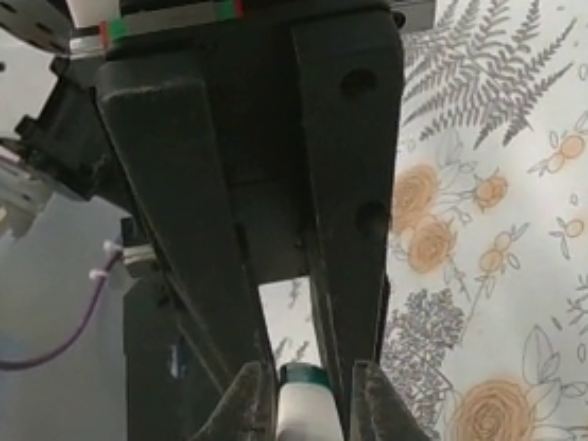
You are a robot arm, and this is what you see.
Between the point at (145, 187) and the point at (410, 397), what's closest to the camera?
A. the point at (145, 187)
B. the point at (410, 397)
A. the point at (145, 187)
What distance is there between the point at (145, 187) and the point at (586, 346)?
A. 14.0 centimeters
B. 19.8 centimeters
B. 19.8 centimeters
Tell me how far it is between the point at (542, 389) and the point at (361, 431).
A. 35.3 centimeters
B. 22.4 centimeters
B. 22.4 centimeters
